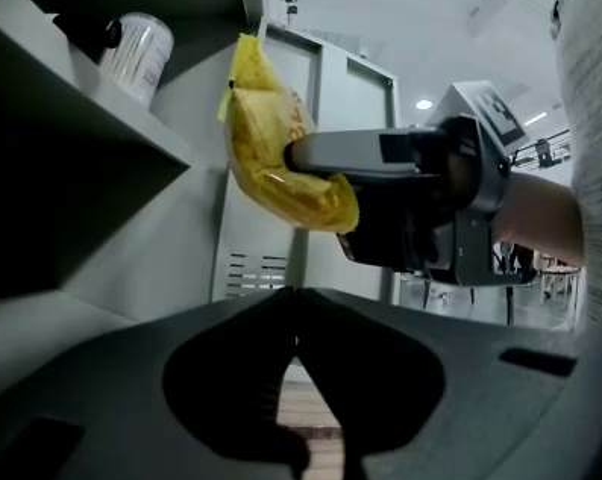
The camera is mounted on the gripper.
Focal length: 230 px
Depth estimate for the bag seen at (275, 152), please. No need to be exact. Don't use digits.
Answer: one hundred sixteen millimetres
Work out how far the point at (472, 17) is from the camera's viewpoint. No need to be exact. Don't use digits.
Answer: one thousand fifty-three millimetres
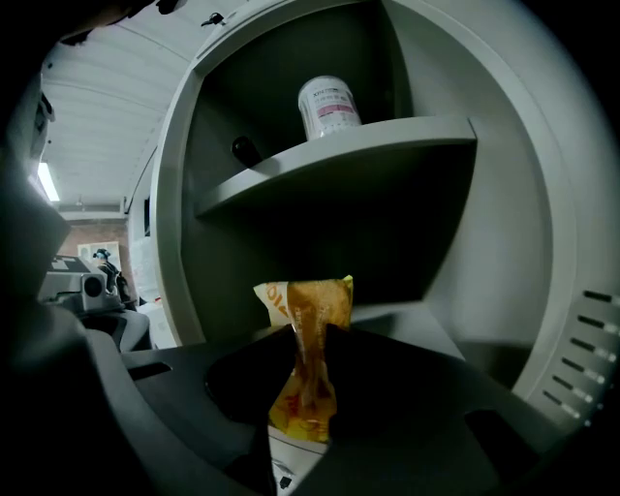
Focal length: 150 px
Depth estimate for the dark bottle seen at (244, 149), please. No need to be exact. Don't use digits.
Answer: ninety-seven millimetres
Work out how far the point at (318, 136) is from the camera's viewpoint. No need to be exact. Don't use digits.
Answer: ninety-seven millimetres
